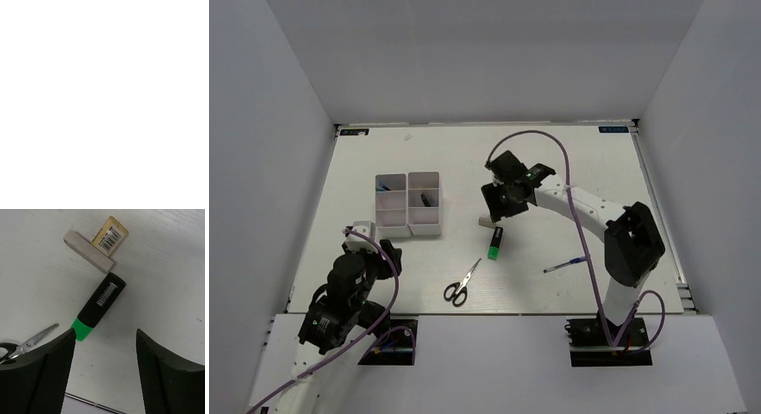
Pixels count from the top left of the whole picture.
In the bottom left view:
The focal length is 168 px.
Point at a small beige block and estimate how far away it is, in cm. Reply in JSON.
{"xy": [88, 251], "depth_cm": 16.7}
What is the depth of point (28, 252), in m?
0.196
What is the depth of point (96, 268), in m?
0.194
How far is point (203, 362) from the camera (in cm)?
24.2
